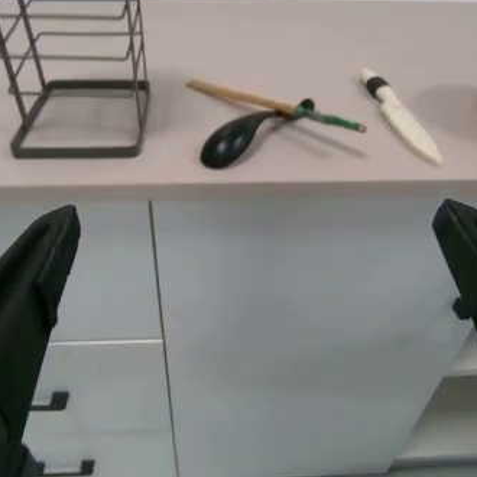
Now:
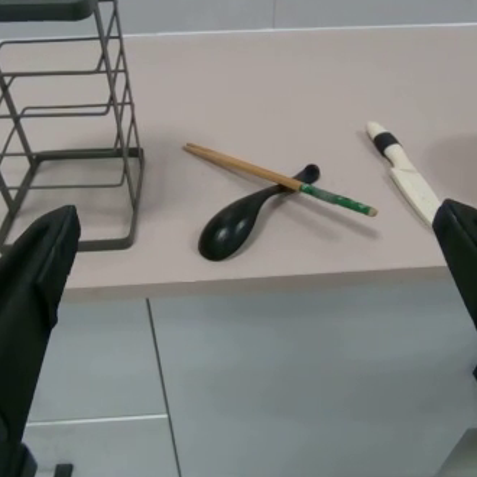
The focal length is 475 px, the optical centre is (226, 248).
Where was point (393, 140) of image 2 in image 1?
[384, 83]
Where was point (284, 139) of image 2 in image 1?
[282, 82]
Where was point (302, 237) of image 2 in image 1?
[297, 154]
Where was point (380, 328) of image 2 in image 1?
[367, 250]
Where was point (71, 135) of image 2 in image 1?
[81, 71]
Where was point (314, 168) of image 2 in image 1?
[310, 102]
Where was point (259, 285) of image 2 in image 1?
[255, 190]
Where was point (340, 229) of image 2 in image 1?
[332, 149]
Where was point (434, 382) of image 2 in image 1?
[416, 315]
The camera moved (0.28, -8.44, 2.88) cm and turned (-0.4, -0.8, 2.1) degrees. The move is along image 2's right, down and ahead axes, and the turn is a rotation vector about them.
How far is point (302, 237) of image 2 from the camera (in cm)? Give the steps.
Same point in image 1: (297, 154)
Lens distortion: small
Without the rotation = (297, 154) rotated by (0.4, 0.8, -2.1) degrees = (300, 148)
Shift in y = 148 - 237 = -89 px
Pixels from centre = 148 - 248 = -100 px
Depth = (focal length * move down - pixels from centre * move ahead) / shift = (475 * (-8.44) - (-100) * 2.88) / (-89) = (-4009 - (-288)) / (-89) = -3721 / (-89) = 41.8 cm
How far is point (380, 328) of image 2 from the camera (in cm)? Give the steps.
Same point in image 1: (367, 250)
Lens distortion: small
Without the rotation = (367, 250) rotated by (0.4, 0.8, -2.1) degrees = (374, 241)
Shift in y = 241 - 328 = -87 px
Pixels from centre = 241 - 248 = -7 px
Depth = (focal length * move down - pixels from centre * move ahead) / shift = (475 * (-8.44) - (-7) * 2.88) / (-87) = (-4009 - (-20.16)) / (-87) = -3988.84 / (-87) = 45.8 cm
